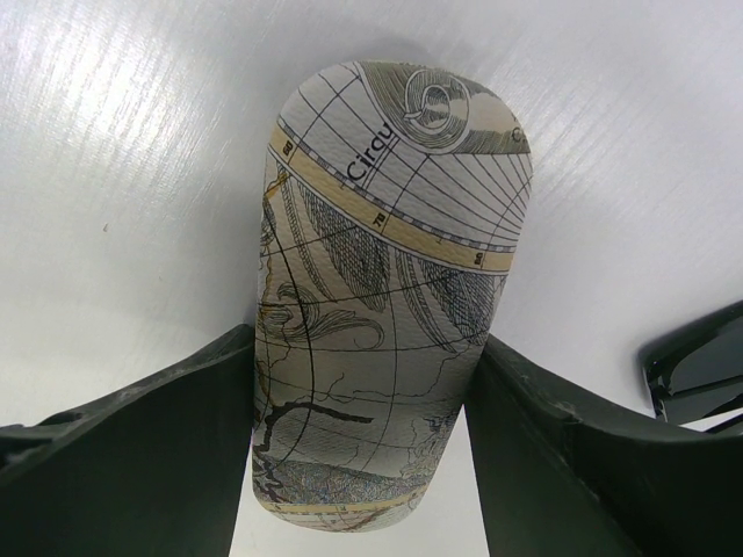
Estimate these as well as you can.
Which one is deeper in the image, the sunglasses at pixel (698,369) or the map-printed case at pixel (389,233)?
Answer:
The sunglasses is further away.
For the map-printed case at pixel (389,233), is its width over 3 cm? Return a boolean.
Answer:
true
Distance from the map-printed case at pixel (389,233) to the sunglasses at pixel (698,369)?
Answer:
Just about 14.8 cm.
